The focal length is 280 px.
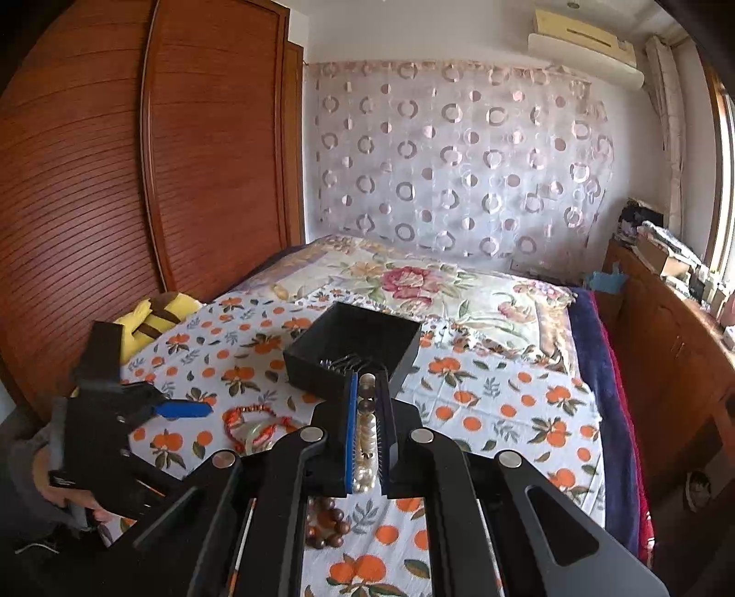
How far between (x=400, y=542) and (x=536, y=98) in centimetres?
220.8

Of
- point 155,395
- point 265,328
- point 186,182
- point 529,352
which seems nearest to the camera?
point 155,395

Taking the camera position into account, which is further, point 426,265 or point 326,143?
point 326,143

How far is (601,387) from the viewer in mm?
616

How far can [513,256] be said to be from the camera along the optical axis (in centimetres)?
185.4

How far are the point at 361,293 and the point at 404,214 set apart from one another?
1193mm

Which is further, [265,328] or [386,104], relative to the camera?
[386,104]

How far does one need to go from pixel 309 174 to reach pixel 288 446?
96.00 inches

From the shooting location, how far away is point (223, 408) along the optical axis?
0.970ft

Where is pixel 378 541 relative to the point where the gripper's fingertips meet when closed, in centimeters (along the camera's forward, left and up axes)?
(4.8, -0.9, -15.7)

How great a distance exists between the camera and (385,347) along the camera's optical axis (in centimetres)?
38.2

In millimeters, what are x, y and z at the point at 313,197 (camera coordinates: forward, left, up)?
(2253, 452, 959)

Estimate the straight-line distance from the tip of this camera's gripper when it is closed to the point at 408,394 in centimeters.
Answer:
21.2

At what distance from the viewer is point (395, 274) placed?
1.242m

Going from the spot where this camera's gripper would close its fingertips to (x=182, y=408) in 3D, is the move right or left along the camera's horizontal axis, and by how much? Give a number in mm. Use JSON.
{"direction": "left", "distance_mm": 177}

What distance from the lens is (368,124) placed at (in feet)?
5.856

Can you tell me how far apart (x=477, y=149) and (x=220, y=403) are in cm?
200.1

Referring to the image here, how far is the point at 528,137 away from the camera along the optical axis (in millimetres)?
1399

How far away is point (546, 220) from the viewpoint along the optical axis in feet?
5.278

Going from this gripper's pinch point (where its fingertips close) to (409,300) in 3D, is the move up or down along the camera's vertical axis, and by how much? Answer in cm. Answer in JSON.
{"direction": "up", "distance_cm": 7.3}

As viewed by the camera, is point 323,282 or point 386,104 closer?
point 323,282

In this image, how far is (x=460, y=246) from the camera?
6.541 feet

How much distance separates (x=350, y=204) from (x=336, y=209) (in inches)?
5.28

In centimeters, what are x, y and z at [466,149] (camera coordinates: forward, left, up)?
(163.1, -68.7, 109.6)

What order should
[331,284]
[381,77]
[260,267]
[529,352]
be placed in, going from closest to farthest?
[529,352]
[331,284]
[260,267]
[381,77]

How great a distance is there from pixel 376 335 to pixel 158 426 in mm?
317

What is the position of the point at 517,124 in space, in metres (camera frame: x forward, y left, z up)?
(1.384, -1.003, 1.235)
